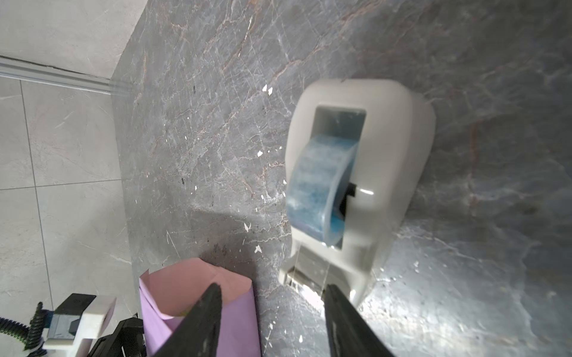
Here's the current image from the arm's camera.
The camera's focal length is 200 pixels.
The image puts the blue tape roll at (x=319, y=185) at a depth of 78mm.
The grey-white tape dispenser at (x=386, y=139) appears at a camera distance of 73mm.
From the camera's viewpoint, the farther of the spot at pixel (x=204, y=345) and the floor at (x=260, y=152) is the floor at (x=260, y=152).
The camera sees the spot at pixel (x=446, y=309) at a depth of 105mm.
